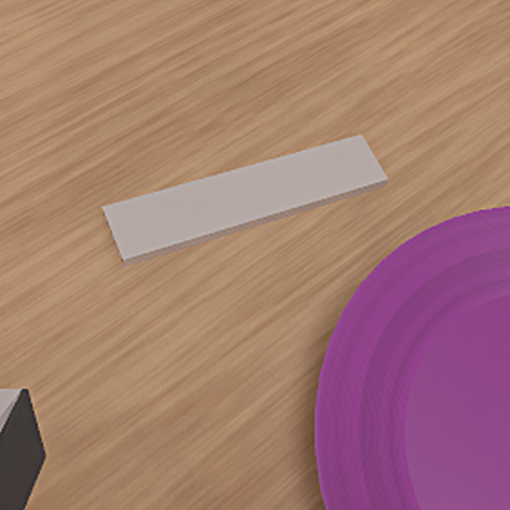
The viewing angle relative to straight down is 31°.
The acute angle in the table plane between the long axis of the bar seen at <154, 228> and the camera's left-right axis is 23°.
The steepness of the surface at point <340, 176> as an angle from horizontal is 0°.
